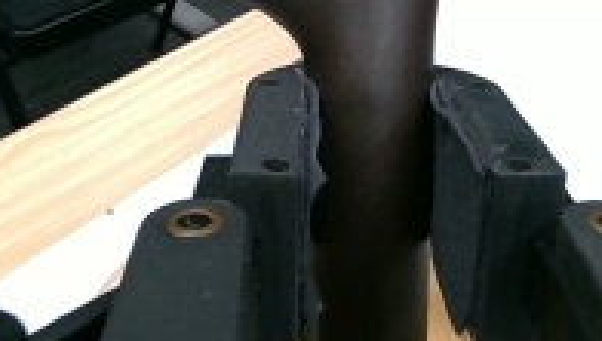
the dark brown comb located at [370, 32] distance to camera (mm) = 96
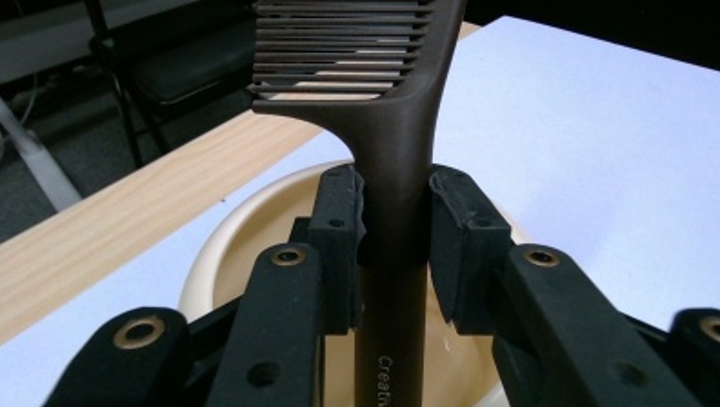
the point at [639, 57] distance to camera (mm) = 386
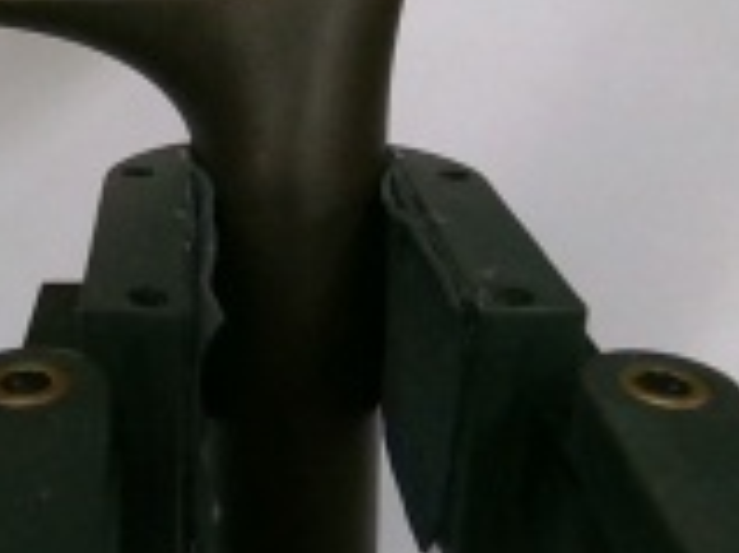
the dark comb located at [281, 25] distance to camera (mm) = 92
